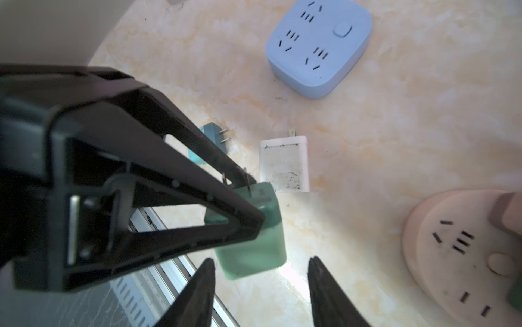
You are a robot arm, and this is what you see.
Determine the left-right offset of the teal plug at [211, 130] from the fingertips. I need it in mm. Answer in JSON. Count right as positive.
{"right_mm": -65}
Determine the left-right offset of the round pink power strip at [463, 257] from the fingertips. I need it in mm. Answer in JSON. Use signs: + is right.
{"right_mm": 159}
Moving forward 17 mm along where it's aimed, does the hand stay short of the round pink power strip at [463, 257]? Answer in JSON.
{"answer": true}
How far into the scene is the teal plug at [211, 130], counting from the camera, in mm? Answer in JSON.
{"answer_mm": 240}
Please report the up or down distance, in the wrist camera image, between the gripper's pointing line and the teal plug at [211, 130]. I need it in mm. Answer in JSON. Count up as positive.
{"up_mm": 18}
